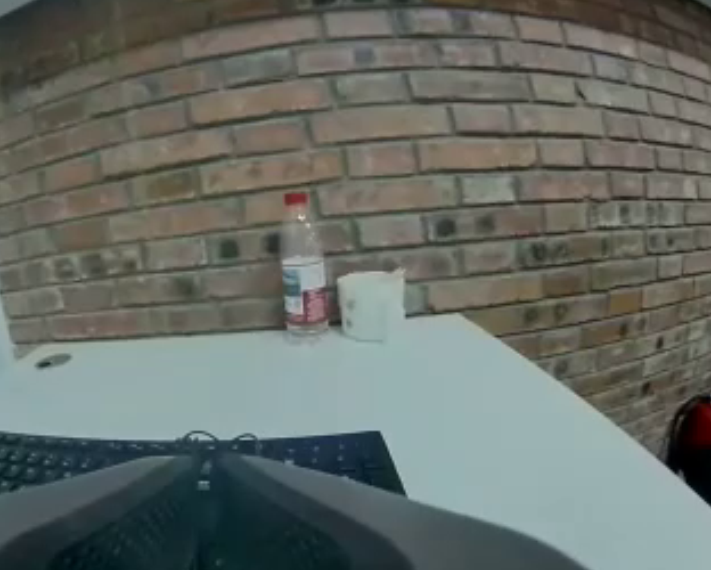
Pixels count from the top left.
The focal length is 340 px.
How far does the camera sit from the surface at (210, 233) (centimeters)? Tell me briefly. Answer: The depth is 52.8cm.
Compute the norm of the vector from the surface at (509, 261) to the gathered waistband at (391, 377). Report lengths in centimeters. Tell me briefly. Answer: I don't see any gathered waistband in this image.
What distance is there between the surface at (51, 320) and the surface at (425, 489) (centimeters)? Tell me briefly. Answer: roughly 67.3cm
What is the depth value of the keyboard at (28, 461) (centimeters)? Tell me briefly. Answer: 17.3cm from the camera.
